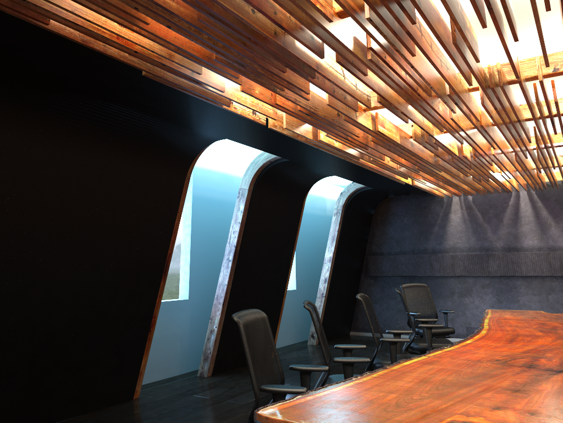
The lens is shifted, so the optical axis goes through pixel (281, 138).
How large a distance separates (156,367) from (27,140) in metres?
4.02

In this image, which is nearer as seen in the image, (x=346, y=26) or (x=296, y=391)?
(x=296, y=391)

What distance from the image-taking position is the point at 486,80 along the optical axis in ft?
13.6

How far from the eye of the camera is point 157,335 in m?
6.87

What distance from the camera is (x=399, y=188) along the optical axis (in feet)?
32.1

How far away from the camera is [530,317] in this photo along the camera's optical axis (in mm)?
6567

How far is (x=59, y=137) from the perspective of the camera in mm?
4609

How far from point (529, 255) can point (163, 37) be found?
29.4 feet

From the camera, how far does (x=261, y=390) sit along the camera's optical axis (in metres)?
2.97

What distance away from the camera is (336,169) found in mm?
7789

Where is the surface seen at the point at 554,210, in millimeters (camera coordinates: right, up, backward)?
(5302, -1389, -9366)

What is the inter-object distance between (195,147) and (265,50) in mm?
2958

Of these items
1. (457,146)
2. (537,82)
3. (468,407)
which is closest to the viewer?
(468,407)

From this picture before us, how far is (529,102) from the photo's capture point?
14.2 ft

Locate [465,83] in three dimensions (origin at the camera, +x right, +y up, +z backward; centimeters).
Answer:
(171, 51, -447)

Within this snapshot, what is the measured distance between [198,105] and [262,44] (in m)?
1.74

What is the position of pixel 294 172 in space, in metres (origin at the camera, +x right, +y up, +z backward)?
(0.22, -0.54, -7.78)

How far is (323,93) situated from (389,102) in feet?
5.69

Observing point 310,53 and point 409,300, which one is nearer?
point 310,53

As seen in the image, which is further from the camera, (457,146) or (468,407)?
(457,146)

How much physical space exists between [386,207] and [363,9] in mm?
8791

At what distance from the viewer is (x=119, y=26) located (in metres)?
2.98

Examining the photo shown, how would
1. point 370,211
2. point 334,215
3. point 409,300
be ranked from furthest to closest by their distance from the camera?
point 370,211, point 334,215, point 409,300
